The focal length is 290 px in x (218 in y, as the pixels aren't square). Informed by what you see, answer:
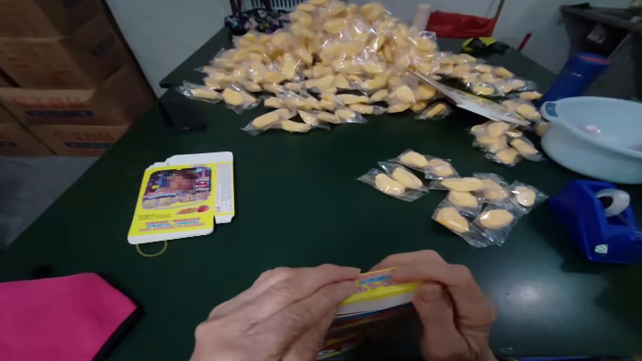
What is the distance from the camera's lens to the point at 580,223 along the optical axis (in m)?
0.380

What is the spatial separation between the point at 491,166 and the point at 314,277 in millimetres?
608

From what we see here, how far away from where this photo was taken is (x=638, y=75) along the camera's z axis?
1642 mm

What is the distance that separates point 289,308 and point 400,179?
39.0 cm

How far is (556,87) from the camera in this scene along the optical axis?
748 mm

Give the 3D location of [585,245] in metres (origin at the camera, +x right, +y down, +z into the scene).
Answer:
(0.364, 0.117, 0.359)

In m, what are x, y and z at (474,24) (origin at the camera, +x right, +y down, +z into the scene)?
(0.811, -1.060, 1.715)

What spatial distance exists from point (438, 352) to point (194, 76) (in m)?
0.960

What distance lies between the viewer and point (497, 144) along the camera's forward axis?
0.590 m

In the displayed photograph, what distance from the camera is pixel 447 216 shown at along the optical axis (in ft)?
1.316

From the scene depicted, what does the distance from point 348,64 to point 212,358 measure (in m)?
0.891

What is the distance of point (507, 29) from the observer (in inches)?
80.57

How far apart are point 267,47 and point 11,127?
5.390 feet

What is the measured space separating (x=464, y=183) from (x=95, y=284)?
0.525 metres

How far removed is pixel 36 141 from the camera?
1.771 m

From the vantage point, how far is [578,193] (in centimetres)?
40.6

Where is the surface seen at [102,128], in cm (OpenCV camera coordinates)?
(-110.9, -32.8, 166.5)

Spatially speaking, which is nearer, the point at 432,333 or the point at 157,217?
the point at 432,333

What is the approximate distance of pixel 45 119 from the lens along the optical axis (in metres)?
1.592
